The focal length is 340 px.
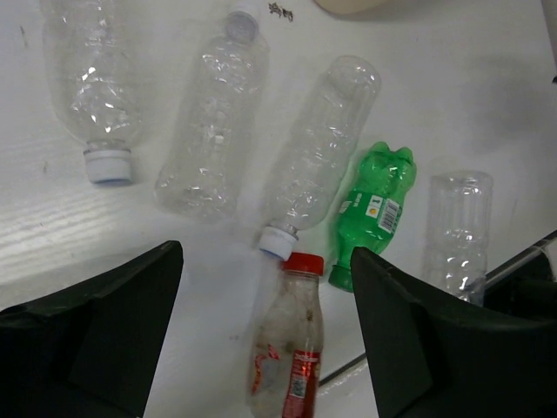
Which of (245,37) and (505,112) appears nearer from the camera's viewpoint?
(245,37)

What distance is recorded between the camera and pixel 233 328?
1.036 ft

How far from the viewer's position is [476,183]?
1.602 ft

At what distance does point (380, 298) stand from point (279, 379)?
0.731ft

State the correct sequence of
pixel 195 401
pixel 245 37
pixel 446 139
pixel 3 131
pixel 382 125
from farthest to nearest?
pixel 446 139 > pixel 382 125 > pixel 245 37 > pixel 195 401 > pixel 3 131

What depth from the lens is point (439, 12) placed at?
480mm

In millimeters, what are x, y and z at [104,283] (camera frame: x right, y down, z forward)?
(-48, 20, 94)

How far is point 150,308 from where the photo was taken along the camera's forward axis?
0.375 feet

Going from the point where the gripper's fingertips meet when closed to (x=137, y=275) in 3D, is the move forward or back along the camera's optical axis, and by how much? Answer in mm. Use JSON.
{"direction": "back", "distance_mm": 46}

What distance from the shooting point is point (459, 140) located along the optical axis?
47.8 cm

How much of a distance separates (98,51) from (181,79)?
0.224 ft

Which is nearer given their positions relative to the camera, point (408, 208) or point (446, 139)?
point (408, 208)

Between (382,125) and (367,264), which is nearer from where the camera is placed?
(367,264)

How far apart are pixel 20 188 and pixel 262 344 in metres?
0.232

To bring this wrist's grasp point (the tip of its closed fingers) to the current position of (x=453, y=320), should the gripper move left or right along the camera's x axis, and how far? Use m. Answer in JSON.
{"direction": "right", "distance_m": 0.041}

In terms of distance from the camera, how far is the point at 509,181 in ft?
1.726

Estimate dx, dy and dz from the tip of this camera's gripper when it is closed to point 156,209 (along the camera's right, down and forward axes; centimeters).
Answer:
(-9.9, -1.9, 14.3)

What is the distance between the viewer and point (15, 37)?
255mm

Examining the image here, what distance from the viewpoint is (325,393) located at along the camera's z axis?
1.155 ft

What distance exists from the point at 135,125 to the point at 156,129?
0.67 inches

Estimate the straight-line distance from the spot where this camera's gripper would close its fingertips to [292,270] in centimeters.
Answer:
17.2

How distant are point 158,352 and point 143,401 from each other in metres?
0.017

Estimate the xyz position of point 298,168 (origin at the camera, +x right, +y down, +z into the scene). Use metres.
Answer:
(0.021, -0.045, 0.355)

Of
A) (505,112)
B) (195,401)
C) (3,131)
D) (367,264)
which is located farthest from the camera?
(505,112)

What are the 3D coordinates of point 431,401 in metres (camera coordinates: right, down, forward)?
(0.033, 0.042, 0.074)

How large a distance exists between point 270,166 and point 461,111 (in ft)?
1.053

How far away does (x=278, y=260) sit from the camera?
13.44 inches
